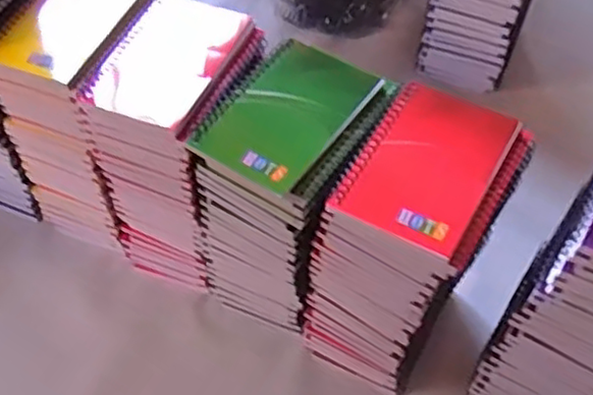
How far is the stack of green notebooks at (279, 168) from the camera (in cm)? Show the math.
Opposite edges: (318, 49), (218, 299)
Real size: about 22.2 cm
Size in pixels = sqrt((318 - 218)^2 + (299 - 49)^2) = 269 px
Focal length: about 670 px
Distance = focal length * real size / size in pixels = 670 * 22.2 / 269 = 55.3 cm
